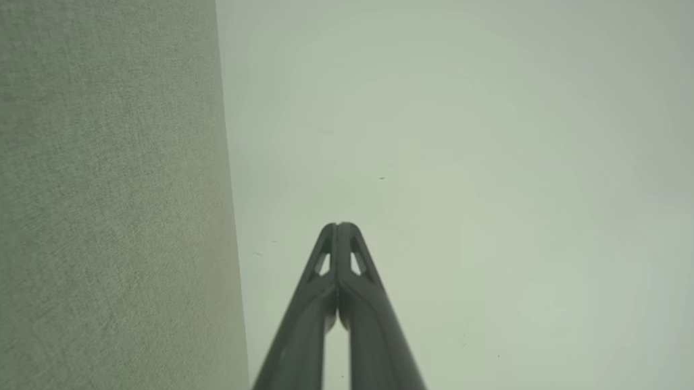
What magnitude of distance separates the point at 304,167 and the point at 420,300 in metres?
0.368

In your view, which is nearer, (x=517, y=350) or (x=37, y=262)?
(x=37, y=262)

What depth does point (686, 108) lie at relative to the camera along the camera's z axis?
0.518m

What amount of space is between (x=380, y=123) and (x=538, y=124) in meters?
0.253

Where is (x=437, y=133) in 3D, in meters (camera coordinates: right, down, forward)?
(0.150, -0.103, 0.561)

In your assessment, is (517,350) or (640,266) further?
(517,350)

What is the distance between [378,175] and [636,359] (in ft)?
2.330

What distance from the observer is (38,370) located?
134 mm

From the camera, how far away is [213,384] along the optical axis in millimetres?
323

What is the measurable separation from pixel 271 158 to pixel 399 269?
331 millimetres

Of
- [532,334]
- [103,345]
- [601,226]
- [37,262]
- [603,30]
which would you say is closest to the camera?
[37,262]

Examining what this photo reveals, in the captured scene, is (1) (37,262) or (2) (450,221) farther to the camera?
(2) (450,221)

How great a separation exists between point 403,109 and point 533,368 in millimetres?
645

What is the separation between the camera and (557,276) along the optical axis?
647 millimetres

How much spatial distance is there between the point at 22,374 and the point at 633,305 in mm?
904

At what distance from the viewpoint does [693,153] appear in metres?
0.543

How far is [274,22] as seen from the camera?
1.597 ft

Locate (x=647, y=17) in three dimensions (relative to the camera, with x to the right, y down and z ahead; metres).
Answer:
(0.436, -0.258, 0.476)

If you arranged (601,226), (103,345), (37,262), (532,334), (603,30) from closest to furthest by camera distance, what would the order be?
(37,262)
(103,345)
(603,30)
(601,226)
(532,334)

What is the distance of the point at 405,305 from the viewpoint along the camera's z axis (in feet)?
2.273

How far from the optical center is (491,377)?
748 mm

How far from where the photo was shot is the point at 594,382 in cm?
73.9

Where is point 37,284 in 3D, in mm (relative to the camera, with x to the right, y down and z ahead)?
(-133, 39, 131)
